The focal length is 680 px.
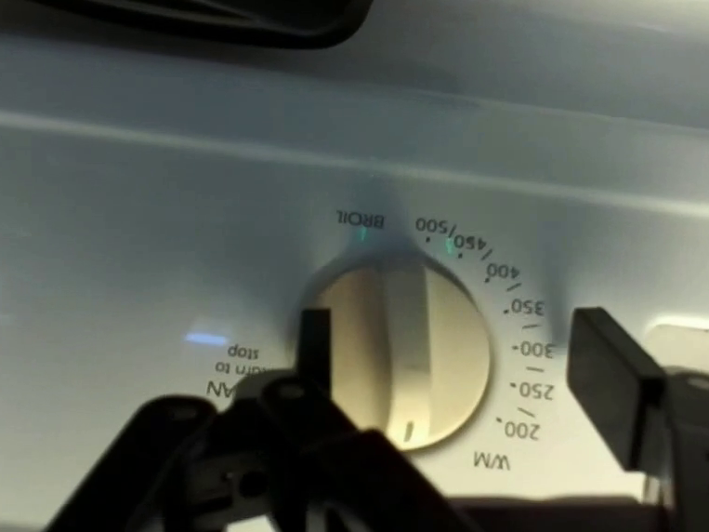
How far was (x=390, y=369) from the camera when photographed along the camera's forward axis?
16.7 cm

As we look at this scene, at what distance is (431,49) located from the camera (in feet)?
0.931

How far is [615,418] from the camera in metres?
0.144

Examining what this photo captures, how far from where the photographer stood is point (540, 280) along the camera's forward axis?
19.0cm

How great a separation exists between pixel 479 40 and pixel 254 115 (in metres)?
0.134

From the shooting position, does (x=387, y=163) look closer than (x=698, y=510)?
No

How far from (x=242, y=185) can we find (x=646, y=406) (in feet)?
0.374

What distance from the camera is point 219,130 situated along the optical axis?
19.3cm

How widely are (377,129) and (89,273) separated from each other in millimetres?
89

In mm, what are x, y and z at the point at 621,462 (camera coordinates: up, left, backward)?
(-40, -54, -141)

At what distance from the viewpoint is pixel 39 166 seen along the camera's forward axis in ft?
0.600

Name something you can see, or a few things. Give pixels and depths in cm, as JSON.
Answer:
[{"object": "metallic-looking knob", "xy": [409, 351], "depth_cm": 16.8}, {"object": "stove panel", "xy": [13, 370], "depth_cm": 16.6}]

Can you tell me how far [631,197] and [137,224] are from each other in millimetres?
140

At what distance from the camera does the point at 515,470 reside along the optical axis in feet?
0.570

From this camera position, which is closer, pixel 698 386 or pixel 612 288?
pixel 698 386

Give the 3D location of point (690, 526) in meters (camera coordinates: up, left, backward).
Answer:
(-0.031, -0.039, -0.081)

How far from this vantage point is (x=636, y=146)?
0.207m

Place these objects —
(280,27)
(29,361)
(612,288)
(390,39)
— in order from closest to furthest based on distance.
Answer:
(29,361) < (612,288) < (280,27) < (390,39)
